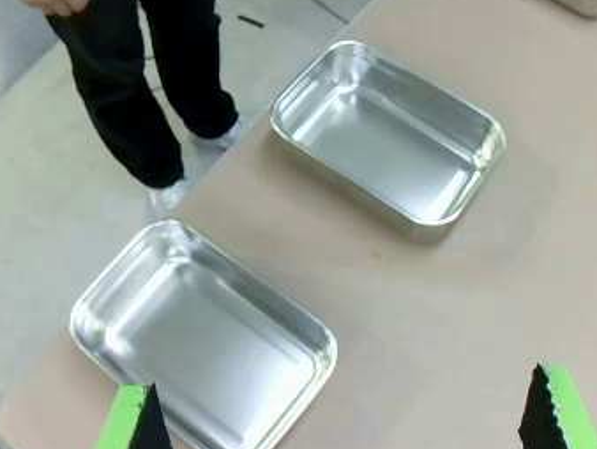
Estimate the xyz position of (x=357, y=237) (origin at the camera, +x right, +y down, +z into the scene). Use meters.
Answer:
(0.051, 0.011, 0.553)

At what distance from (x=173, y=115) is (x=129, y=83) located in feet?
1.70

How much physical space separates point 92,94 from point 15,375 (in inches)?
28.46

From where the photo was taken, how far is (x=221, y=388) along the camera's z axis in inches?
19.62

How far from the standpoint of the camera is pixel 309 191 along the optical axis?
1.881ft

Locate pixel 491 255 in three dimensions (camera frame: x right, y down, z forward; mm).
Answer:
(169, 27, 544)

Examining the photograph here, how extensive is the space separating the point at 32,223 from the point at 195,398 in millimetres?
1271

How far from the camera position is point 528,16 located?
66.5cm

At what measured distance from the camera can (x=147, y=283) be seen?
527 mm

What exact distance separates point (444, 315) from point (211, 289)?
0.642 feet

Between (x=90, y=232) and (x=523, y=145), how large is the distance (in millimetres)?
1243

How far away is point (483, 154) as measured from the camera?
556 mm

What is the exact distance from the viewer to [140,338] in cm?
51.5

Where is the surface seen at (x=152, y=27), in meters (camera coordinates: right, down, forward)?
(-0.284, -0.384, 1.190)

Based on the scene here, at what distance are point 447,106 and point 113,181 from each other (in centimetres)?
124.4

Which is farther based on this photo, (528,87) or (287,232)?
(528,87)

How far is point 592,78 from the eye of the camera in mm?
628

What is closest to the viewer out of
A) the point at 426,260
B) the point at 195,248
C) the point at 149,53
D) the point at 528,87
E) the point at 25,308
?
the point at 195,248

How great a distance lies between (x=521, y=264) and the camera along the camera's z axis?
0.54 m

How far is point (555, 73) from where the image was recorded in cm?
63.1

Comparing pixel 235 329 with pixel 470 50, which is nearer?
pixel 235 329

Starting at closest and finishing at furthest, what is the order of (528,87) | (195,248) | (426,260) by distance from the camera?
1. (195,248)
2. (426,260)
3. (528,87)

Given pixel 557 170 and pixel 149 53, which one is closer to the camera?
pixel 557 170
